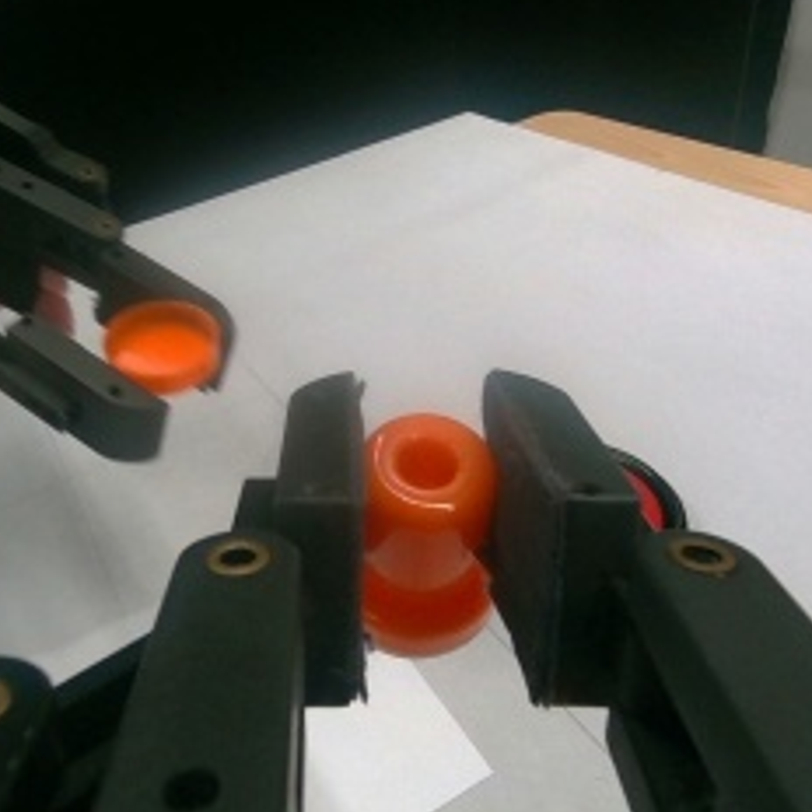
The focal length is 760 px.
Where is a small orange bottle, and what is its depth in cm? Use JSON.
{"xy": [432, 470], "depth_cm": 9.6}
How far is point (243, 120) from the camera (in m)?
0.628
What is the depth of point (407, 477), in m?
0.095
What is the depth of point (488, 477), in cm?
9.3
